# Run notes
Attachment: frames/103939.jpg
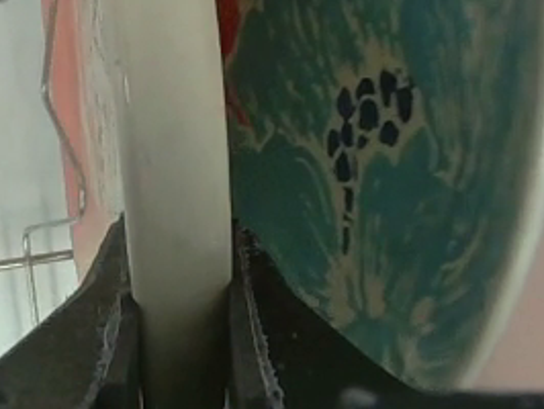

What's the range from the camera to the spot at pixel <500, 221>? 156 mm.
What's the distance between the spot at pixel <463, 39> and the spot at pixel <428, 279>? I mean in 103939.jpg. 50 mm.
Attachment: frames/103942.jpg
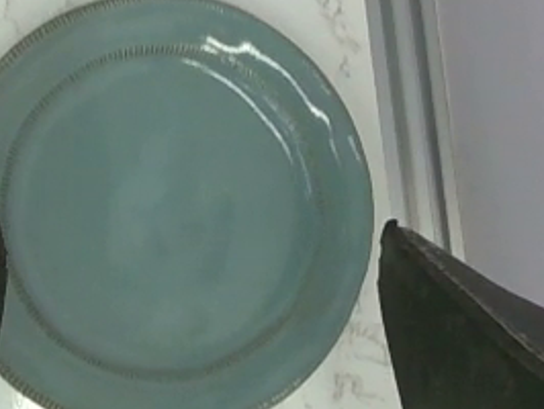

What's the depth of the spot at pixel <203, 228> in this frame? 412 mm.
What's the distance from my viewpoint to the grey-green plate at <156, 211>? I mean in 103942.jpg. 404 mm.
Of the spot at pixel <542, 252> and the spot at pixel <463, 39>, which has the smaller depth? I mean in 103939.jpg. The spot at pixel <463, 39>.
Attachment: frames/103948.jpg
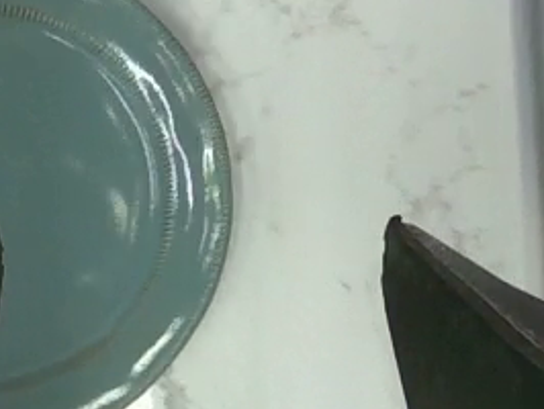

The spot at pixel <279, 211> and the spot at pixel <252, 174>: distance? 22 mm.
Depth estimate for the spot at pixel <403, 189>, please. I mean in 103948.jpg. 402 mm.
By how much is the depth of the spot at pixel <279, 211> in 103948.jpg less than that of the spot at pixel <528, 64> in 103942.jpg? 67 mm.
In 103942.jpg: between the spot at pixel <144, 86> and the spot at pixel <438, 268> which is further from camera The spot at pixel <144, 86>.
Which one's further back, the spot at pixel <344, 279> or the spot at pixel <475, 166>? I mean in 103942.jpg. The spot at pixel <475, 166>.
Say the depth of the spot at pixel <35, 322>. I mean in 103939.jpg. 302 mm.
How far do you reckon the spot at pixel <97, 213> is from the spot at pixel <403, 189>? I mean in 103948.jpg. 150 mm.
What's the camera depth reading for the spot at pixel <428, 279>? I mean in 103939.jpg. 172 mm.
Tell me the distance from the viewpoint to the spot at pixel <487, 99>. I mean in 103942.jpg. 489 mm.
